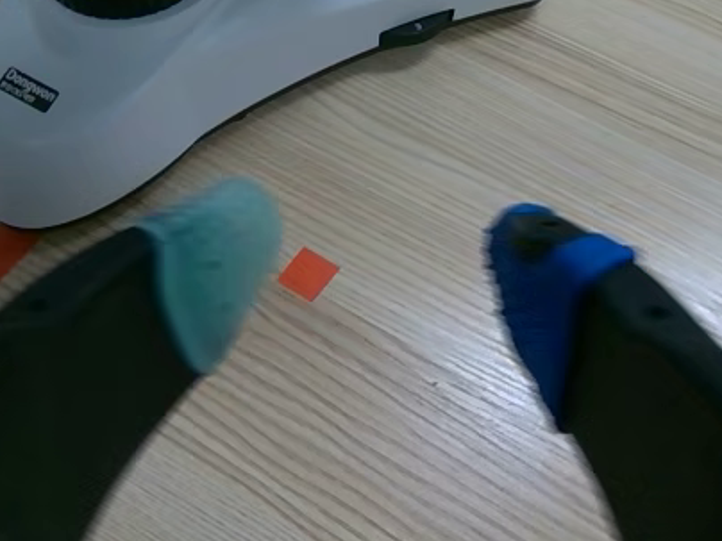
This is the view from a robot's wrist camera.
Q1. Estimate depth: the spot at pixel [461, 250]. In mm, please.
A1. approximately 311 millimeters

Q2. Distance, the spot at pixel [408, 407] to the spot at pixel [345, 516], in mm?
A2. approximately 46 millimeters

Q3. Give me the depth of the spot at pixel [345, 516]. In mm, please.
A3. approximately 264 millimeters

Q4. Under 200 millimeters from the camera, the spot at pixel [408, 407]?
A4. no

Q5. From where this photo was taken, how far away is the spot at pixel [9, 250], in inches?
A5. approximately 12.0 inches

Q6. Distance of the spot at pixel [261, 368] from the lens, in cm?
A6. approximately 28.6 centimeters

